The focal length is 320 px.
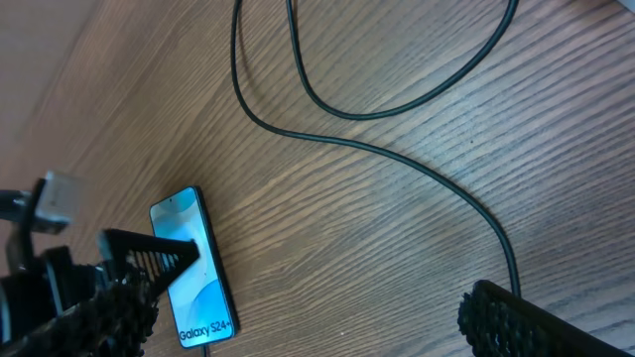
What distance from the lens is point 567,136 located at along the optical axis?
0.18m

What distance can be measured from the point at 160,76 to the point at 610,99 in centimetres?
40.4

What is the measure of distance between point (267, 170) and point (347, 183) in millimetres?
81

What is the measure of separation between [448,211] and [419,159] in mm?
41

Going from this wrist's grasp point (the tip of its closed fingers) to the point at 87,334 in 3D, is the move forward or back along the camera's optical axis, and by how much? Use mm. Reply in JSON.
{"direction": "back", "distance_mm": 28}

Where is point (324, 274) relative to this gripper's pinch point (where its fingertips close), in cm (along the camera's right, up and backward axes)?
(0.9, -4.5, -16.9)

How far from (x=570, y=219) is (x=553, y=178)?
2.5cm

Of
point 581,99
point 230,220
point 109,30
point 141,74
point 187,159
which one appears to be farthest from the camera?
point 109,30

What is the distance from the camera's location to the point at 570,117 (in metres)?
0.18

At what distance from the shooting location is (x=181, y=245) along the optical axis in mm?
285

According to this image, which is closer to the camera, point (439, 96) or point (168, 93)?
point (439, 96)

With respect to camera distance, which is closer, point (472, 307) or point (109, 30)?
point (472, 307)

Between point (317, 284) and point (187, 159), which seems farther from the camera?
point (187, 159)

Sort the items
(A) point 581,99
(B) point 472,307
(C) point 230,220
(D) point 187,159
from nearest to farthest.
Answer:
(B) point 472,307
(A) point 581,99
(C) point 230,220
(D) point 187,159

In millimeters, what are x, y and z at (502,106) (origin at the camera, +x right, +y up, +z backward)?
(117, 44, -199)

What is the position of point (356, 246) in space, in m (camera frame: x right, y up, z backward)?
(0.033, -0.054, -0.250)

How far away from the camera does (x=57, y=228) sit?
248 mm

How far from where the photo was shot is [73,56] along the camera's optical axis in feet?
1.59

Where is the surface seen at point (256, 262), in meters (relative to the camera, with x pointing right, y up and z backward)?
(-0.054, -0.080, -0.302)

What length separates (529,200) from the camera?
19.2 cm

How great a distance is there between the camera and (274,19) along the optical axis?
0.29 meters

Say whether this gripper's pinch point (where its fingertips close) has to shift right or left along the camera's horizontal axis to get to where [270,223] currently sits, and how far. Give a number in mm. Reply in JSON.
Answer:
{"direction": "left", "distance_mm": 40}

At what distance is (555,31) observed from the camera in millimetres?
185

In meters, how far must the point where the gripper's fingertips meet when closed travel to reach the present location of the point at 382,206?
0.15

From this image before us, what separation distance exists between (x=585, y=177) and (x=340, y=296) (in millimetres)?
180

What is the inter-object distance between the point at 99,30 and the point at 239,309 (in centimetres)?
42.6

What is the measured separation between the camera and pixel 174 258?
276 mm
